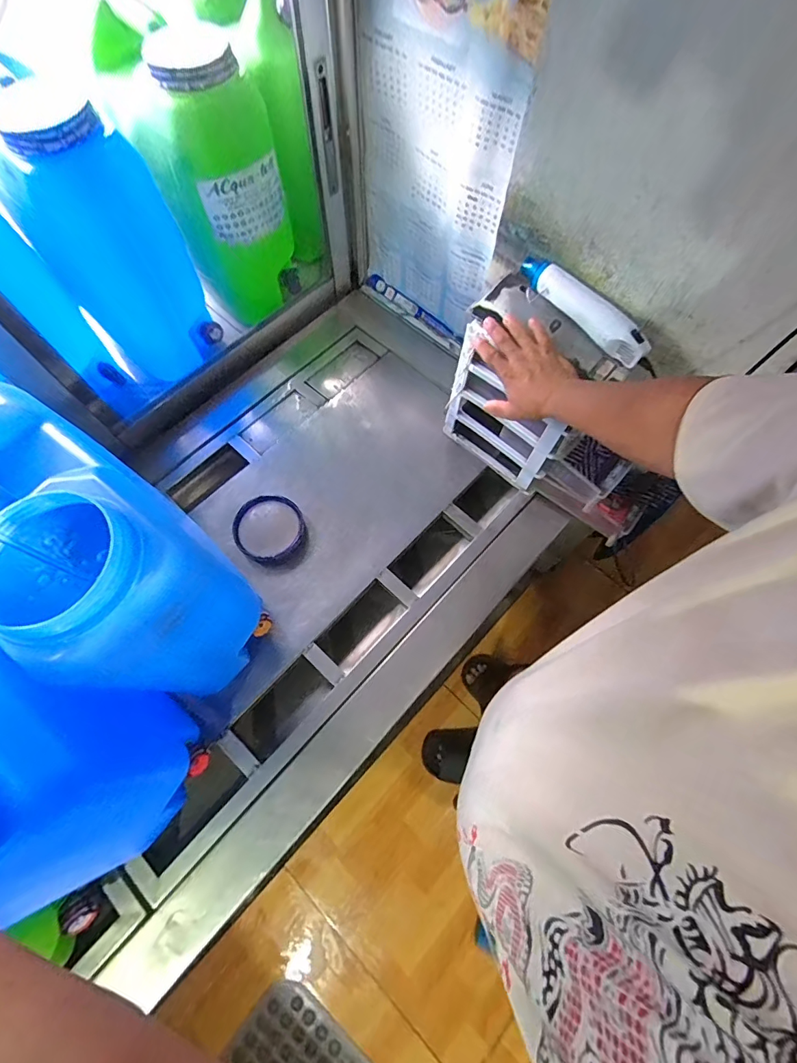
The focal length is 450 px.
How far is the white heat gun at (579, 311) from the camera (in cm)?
64.6
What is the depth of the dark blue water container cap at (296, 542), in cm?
79.0
